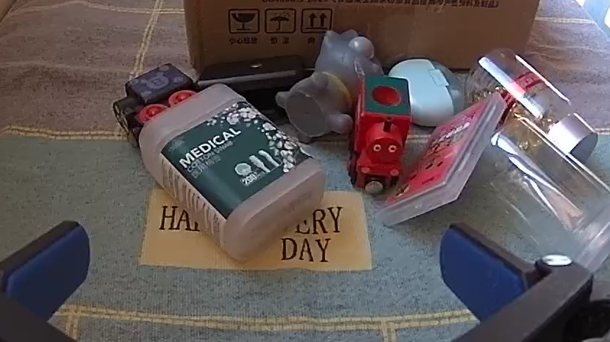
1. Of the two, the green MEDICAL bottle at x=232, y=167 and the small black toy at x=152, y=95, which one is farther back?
small black toy
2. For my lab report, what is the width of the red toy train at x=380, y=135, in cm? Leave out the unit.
3.0
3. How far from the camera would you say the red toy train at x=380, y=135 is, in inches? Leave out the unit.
10.9
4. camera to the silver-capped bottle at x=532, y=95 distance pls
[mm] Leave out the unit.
307
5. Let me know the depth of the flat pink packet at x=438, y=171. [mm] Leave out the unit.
264
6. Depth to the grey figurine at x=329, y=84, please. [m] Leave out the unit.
0.313
